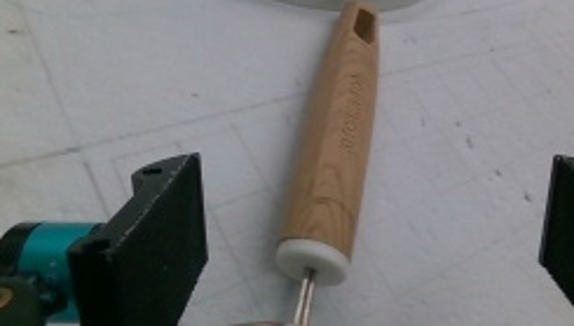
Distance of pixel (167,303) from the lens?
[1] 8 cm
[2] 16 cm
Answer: [1]
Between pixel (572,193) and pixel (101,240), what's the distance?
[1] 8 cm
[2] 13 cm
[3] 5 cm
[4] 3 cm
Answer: [1]
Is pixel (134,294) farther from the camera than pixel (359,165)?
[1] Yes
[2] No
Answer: [2]
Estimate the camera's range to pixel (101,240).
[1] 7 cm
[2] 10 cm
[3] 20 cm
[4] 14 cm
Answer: [1]
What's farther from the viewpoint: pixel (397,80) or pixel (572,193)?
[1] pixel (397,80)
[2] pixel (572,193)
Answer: [1]
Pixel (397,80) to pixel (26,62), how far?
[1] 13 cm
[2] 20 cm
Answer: [1]
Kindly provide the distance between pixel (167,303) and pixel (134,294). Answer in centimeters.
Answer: 1 cm
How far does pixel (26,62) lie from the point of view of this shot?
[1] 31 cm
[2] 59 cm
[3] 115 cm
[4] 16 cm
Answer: [4]
